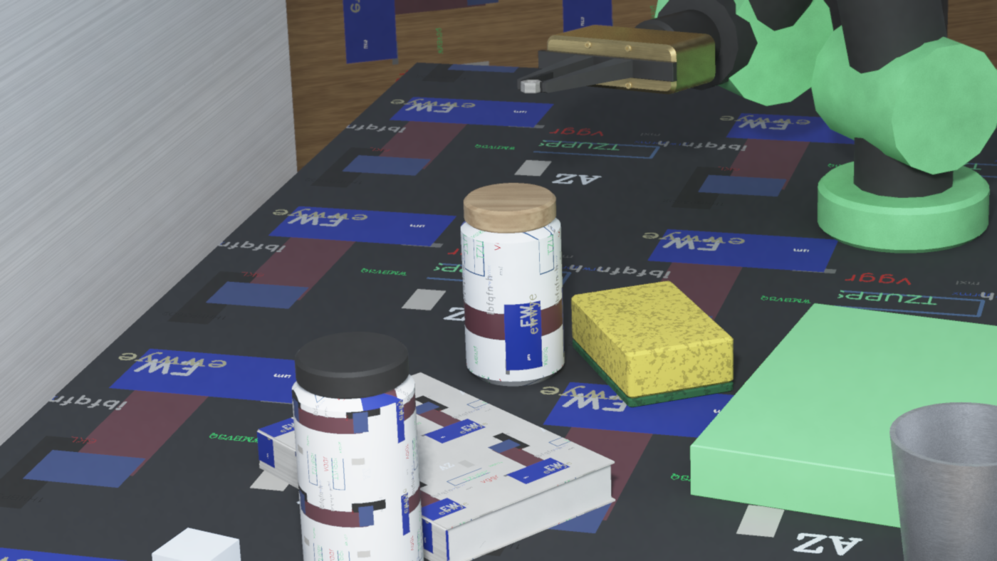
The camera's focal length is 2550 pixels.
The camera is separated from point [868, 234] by 6.1 ft.
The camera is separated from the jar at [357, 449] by 4.4 ft.
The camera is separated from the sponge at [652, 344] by 5.3 ft.
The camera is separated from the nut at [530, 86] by 5.7 ft.
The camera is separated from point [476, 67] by 7.8 ft.
